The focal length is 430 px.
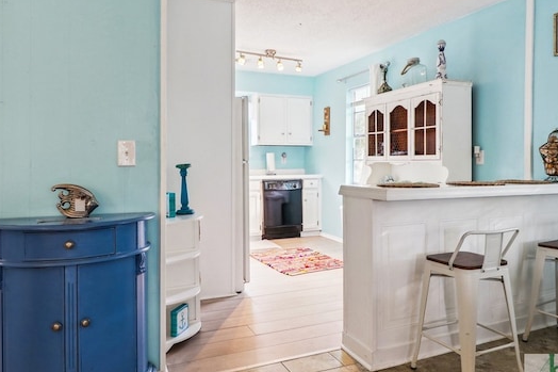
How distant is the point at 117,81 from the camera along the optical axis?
7.06ft

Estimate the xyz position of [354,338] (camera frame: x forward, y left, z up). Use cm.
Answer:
(255, -44, -90)

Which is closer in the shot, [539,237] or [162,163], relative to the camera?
[162,163]

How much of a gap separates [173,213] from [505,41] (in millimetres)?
3105

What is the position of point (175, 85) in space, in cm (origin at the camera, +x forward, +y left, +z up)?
(351, 85, 82)

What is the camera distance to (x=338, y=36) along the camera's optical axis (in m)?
4.72

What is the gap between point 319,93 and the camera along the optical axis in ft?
22.2

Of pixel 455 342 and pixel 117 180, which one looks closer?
pixel 117 180

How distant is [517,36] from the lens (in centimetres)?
350

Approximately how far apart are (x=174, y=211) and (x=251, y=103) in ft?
13.0

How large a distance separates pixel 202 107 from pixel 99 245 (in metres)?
1.97

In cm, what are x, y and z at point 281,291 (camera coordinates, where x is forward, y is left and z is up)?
(389, -3, -95)

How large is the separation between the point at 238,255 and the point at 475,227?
2033mm

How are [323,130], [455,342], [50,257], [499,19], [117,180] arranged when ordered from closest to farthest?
1. [50,257]
2. [117,180]
3. [455,342]
4. [499,19]
5. [323,130]

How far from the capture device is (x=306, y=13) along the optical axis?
13.0 feet

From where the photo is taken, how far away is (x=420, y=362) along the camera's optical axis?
2.45m

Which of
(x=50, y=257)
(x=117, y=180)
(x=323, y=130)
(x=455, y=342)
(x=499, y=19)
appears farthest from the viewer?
(x=323, y=130)

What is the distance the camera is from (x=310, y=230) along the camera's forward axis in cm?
665

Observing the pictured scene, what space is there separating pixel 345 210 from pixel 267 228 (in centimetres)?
381

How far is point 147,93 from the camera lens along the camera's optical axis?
2.20 m

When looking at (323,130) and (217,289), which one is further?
(323,130)

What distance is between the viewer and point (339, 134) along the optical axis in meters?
6.27
